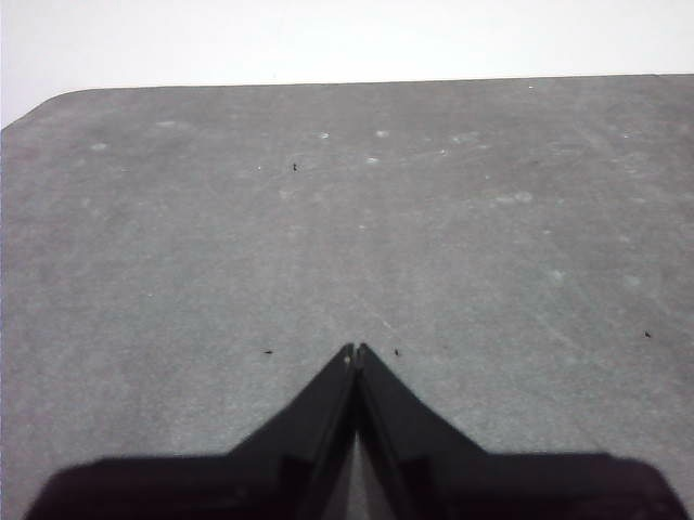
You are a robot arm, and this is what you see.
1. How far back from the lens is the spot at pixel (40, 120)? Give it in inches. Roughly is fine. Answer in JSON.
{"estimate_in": 23}
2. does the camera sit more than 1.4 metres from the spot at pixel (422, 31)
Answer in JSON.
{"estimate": false}
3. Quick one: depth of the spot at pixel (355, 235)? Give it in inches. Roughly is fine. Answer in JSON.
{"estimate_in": 15}
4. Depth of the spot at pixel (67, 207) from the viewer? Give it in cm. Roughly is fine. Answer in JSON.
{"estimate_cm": 41}
